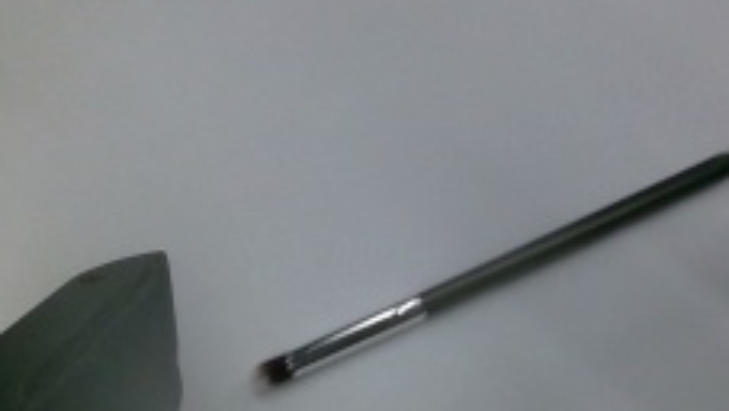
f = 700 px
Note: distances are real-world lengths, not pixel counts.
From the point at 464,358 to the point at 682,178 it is 0.08 m.
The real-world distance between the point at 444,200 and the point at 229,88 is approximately 0.09 m.
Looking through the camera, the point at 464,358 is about 0.19 m away.
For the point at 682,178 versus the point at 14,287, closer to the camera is the point at 682,178.
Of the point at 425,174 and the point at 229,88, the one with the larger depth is the point at 229,88.
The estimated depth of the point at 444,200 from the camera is 0.21 m.
